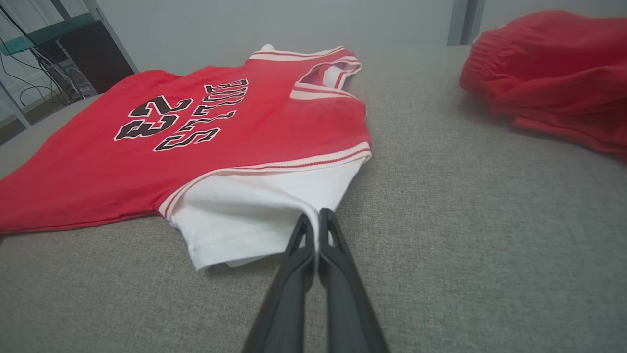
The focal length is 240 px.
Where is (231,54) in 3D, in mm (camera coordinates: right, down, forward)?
(-236, -408, 694)

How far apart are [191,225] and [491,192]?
191 millimetres

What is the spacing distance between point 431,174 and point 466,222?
0.134ft

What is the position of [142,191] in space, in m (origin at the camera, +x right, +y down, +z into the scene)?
(-0.140, -0.003, 0.196)

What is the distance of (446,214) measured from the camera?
148 millimetres

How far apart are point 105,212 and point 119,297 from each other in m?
0.078

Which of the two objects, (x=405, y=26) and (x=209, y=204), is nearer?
(x=209, y=204)

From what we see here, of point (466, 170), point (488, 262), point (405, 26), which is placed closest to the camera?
point (488, 262)

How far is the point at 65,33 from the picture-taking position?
942mm

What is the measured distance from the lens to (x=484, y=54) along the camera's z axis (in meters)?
0.172

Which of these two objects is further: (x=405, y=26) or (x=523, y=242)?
(x=405, y=26)

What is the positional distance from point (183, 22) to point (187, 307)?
774 millimetres

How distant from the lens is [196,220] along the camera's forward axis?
15.3 cm

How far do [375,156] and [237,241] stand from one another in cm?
11.9

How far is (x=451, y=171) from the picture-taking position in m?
0.168

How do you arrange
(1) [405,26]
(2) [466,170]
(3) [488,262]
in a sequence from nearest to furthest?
1. (3) [488,262]
2. (2) [466,170]
3. (1) [405,26]

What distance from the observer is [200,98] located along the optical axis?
0.298 meters

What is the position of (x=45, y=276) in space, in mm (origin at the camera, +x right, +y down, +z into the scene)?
(-230, 70, 197)

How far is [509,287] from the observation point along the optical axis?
119 mm

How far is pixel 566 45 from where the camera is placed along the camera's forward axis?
0.152 m

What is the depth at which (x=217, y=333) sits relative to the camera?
0.459ft

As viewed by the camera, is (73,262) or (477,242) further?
(73,262)

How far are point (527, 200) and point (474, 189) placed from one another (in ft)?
0.096
